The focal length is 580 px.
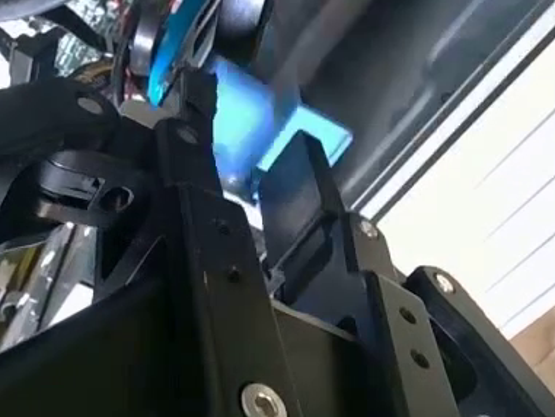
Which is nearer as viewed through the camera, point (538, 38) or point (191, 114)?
point (191, 114)

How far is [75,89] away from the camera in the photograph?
103 millimetres

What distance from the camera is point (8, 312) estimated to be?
13.80 inches

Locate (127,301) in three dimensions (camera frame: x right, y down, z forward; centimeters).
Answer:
(-2.0, 1.2, 7.8)

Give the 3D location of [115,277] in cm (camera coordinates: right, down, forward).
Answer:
(-2.8, 1.2, 10.0)

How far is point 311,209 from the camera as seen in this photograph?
12.7cm

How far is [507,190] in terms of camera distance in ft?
1.320

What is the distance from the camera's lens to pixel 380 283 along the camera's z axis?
10.1cm

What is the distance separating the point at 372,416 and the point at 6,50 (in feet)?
0.376

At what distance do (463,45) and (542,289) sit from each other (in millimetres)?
332

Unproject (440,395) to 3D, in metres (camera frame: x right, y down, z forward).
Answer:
(0.022, 0.025, 0.084)

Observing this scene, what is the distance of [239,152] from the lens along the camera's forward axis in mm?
186

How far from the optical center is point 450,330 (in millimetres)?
111

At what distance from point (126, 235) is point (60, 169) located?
0.018 metres

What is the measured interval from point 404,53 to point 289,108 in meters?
0.062

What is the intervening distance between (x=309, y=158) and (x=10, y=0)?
74 mm

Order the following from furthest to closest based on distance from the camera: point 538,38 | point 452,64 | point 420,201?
1. point 420,201
2. point 452,64
3. point 538,38

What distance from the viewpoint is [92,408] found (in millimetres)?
63

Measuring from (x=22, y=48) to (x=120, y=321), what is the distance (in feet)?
0.267

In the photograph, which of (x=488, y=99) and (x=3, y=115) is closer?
(x=3, y=115)

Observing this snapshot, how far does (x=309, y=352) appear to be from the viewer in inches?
3.46

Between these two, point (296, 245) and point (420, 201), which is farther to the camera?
point (420, 201)

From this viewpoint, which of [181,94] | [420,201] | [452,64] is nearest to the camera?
[181,94]
